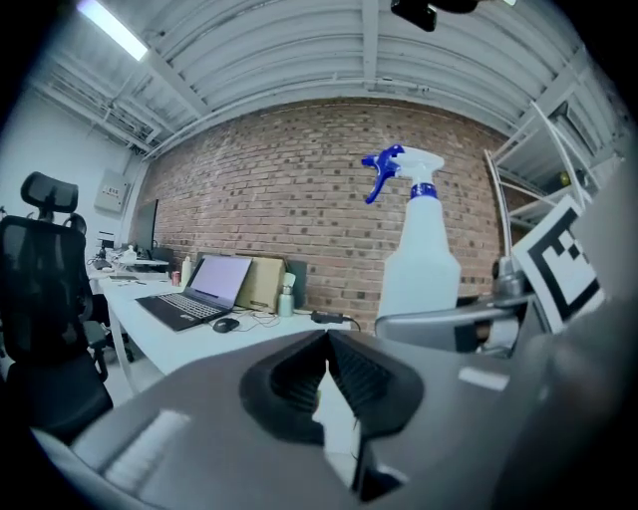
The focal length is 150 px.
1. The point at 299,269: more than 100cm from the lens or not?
no
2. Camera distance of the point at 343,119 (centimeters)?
It's roughly 93.8cm from the lens.
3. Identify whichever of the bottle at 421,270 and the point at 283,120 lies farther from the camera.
My answer is the point at 283,120.
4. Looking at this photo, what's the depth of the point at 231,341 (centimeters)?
The camera is 34.9cm from the point at 231,341.
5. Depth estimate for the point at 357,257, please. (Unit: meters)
It's roughly 0.824m from the lens.
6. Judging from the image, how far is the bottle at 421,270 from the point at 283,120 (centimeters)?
approx 155.0cm
